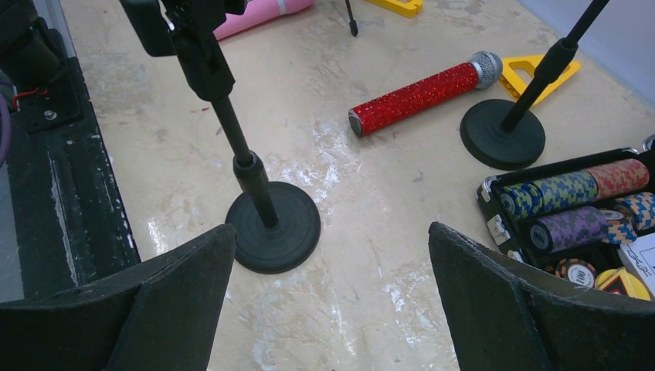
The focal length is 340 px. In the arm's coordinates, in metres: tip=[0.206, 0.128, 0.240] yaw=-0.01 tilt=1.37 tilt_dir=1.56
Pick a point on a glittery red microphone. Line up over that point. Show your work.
Glittery red microphone: at (383, 111)
Spot straight below the gripper: (328, 332)
Gap right in the picture ≈ 0.068 m
Gap up in the picture ≈ 0.256 m
Picture right, in the arm's axes = (cos(yaw), sin(yaw)) = (cos(-0.01), sin(-0.01)) = (1.000, -0.010)
Picture up, in the arm's axes = (-sin(yaw), cos(yaw)) = (0.010, 1.000)
Move = gap right × picture right + gap up × picture up = 0.068 × (1.000, -0.010) + 0.256 × (0.010, 1.000) = (0.071, 0.255) m
New position = tip + move = (0.206, 0.128) + (0.071, 0.255) = (0.277, 0.383) m
Length of the move = √(0.071² + 0.255²) = 0.265 m
Lined up before moving (within 0.02 m)? 0.265 ≥ 0.02, so no
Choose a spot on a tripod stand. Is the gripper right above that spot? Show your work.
Tripod stand: at (273, 216)
Spot straight below the gripper: (328, 332)
Gap right in the picture ≈ -0.059 m
Gap up in the picture ≈ 0.108 m
Picture right, in the arm's axes = (cos(yaw), sin(yaw)) = (cos(-0.01), sin(-0.01)) = (1.000, -0.010)
Picture up, in the arm's axes = (-sin(yaw), cos(yaw)) = (0.010, 1.000)
Move = gap right × picture right + gap up × picture up = -0.059 × (1.000, -0.010) + 0.108 × (0.010, 1.000) = (-0.058, 0.109) m
New position = tip + move = (0.206, 0.128) + (-0.058, 0.109) = (0.148, 0.237) m
Length of the move = √((-0.058)² + 0.109²) = 0.123 m
Lined up (within 0.02 m)? 0.123 ≥ 0.02, so no
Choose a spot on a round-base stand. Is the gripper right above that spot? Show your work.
Round-base stand: at (506, 150)
Spot straight below the gripper: (328, 332)
Gap right in the picture ≈ 0.226 m
Gap up in the picture ≈ 0.211 m
Picture right, in the arm's axes = (cos(yaw), sin(yaw)) = (cos(-0.01), sin(-0.01)) = (1.000, -0.010)
Picture up, in the arm's axes = (-sin(yaw), cos(yaw)) = (0.010, 1.000)
Move = gap right × picture right + gap up × picture up = 0.226 × (1.000, -0.010) + 0.211 × (0.010, 1.000) = (0.228, 0.209) m
New position = tip + move = (0.206, 0.128) + (0.228, 0.209) = (0.434, 0.337) m
Length of the move = √(0.228² + 0.209²) = 0.309 m
Lined up (within 0.02 m)? 0.309 ≥ 0.02, so no
